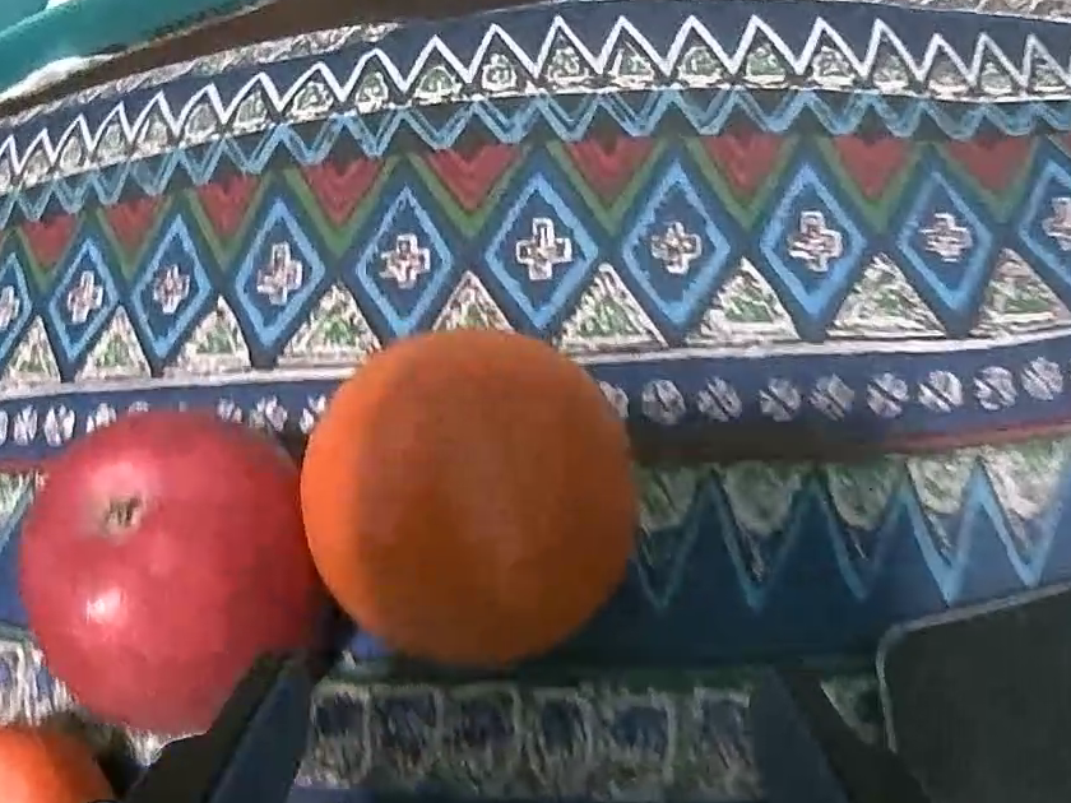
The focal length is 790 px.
In the picture, is moving to the smaller orange fruit near <17, 783> from the centre a move away from or towards the left edge?
Towards.
Exchanging the large orange near <469, 490> with the smaller orange fruit near <17, 783>, does the smaller orange fruit near <17, 783> travel toward the image's right or left side?
Right.
